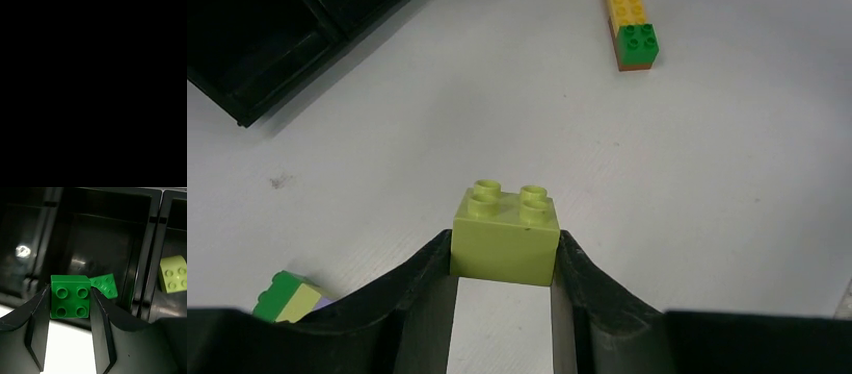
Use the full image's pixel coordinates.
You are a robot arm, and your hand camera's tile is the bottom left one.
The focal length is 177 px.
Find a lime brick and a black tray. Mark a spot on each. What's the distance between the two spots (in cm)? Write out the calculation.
Lime brick: pixel (174, 274), depth ≈ 22.5 cm
Black tray: pixel (53, 226), depth ≈ 20.5 cm
Difference across the image ≈ 16.4 cm
Depth difference = 22.5 - 20.5 = 2.0 cm
Distance = sqrt(difference across the image^2 + depth difference^2) = sqrt(16.4^2 + 2.0^2) = 16.5 cm
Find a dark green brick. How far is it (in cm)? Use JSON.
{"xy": [70, 296], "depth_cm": 13.8}
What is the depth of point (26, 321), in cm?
7.6
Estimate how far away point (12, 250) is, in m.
0.293
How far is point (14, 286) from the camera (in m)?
0.283
